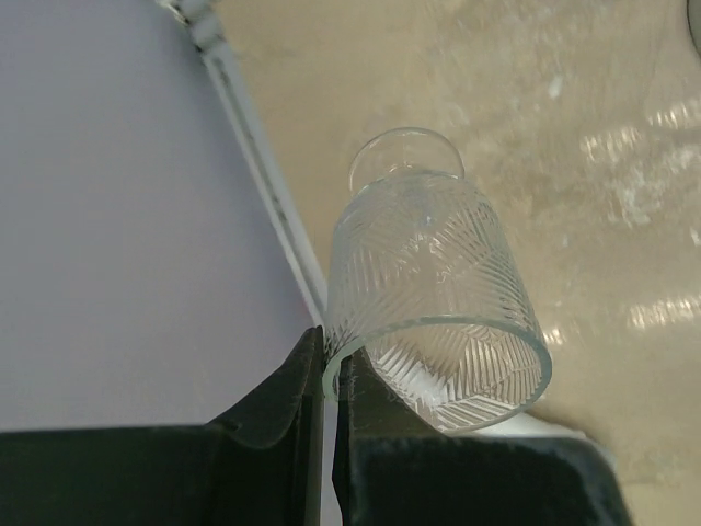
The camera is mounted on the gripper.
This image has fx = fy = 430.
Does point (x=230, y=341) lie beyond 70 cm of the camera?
no
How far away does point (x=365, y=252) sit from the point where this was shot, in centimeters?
13.4 cm.
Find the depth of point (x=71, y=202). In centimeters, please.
Its depth is about 28.3 cm.
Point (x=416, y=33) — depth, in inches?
I'd say 13.5 in.
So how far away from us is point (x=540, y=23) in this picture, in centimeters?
It's roughly 31.0 cm from the lens.
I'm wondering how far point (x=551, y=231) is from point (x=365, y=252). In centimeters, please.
Approximately 26.0 cm.
